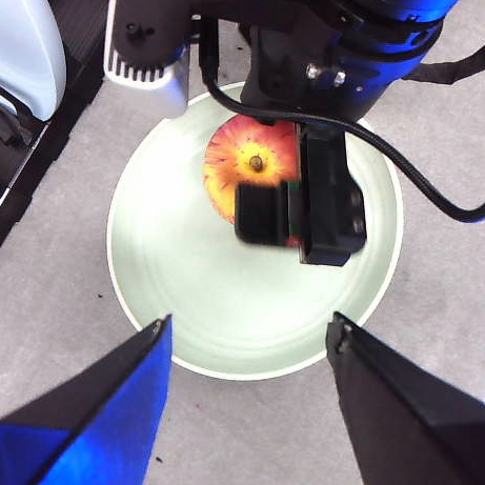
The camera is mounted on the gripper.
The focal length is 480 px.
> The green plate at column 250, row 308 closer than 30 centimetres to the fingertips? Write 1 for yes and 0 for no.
1
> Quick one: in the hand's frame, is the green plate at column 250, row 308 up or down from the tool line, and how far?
8.8 centimetres down
